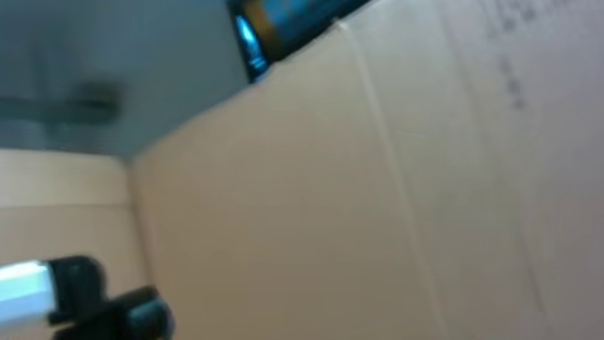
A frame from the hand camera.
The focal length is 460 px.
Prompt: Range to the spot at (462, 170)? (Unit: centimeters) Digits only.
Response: 66.4

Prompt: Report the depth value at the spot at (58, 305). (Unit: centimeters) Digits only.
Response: 42.2

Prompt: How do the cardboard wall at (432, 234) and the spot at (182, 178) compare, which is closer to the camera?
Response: cardboard wall at (432, 234)

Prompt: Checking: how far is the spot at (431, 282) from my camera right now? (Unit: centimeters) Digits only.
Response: 69.0

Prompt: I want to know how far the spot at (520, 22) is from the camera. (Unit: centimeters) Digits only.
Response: 62.5

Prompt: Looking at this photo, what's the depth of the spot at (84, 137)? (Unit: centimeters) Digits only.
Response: 217.2

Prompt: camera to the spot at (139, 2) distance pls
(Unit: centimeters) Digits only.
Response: 185.9

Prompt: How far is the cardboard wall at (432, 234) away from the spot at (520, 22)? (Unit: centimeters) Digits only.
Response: 29.5

